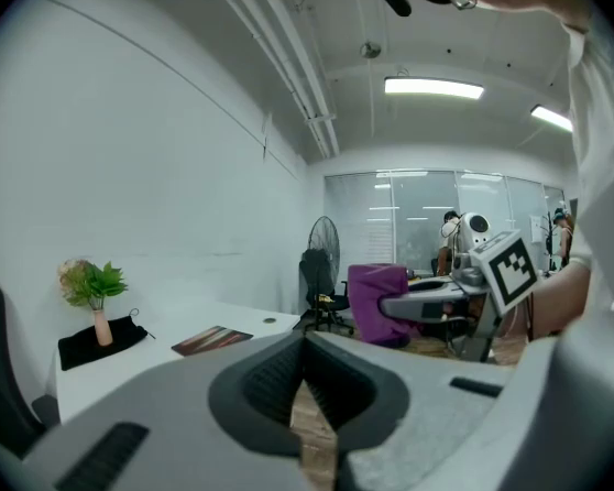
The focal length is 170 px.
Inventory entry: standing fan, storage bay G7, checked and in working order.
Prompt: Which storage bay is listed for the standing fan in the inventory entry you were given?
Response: The standing fan is listed in storage bay G7.

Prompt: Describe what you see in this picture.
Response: A wide-angle view past a gripper shows a white-walled room with a white table holding a vase of flowers and leaves on a black cloth, a purple cloth draped over something, a robot arm with a black-and-white marker, and a fan and office chair near glass panels.

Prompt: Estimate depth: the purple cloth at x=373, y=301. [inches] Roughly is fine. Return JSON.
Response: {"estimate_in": 7}

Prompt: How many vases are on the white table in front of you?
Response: There is one vase on the table.

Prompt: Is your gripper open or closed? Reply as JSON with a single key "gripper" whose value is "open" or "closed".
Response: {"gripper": "open"}

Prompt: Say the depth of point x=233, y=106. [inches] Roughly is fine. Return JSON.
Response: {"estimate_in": 42}

